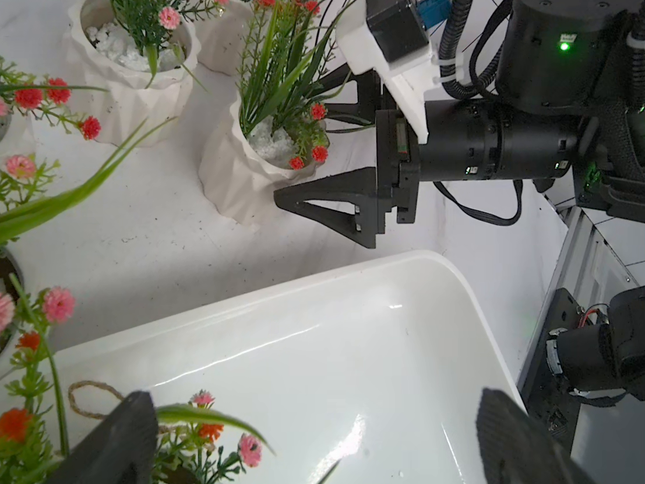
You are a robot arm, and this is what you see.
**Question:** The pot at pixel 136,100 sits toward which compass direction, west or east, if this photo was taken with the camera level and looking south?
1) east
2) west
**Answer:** 1

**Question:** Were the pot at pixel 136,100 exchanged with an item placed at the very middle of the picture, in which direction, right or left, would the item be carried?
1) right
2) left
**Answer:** 2

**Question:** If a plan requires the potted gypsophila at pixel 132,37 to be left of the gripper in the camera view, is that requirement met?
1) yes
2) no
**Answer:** 1

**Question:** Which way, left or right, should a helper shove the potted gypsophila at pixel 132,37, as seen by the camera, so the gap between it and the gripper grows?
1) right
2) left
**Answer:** 2

